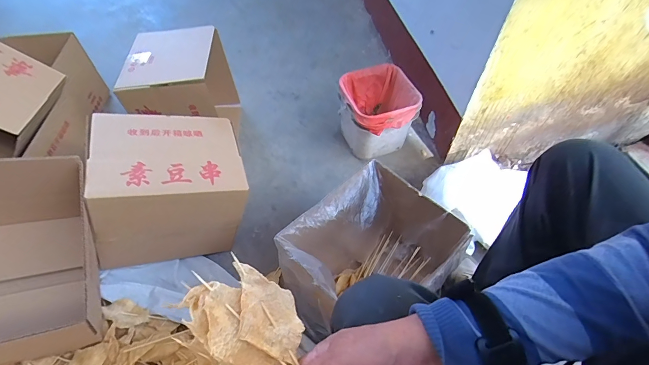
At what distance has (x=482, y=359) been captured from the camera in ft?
0.892

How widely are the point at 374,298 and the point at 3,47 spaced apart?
1007mm

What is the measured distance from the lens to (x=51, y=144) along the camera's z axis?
860 mm

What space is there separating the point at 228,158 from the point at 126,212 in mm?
228

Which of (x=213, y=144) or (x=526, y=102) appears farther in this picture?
(x=526, y=102)

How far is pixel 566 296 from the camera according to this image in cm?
27.7

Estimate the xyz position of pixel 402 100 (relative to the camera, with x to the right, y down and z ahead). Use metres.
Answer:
(0.237, -0.249, 1.004)

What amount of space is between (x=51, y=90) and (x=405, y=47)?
40.76 inches

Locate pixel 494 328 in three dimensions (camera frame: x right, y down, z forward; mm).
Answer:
(143, 122, 279)

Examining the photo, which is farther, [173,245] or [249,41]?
[249,41]

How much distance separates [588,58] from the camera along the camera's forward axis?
2.598 feet

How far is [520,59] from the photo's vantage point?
2.495 ft

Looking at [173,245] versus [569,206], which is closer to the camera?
[569,206]

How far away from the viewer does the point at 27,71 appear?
789 millimetres

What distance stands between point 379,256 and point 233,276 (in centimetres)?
37.3

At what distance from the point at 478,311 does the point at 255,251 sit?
2.146 ft

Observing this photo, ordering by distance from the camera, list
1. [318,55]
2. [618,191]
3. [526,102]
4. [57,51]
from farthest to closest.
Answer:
[318,55] > [57,51] > [526,102] > [618,191]

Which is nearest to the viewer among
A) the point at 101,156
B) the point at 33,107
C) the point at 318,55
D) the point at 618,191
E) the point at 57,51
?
the point at 618,191

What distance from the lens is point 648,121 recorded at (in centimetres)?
103.9

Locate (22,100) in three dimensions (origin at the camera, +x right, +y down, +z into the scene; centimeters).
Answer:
(-68.4, -18.6, 75.0)

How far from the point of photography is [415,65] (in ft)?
3.653

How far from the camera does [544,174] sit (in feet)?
1.533

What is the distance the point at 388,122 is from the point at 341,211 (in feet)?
1.102
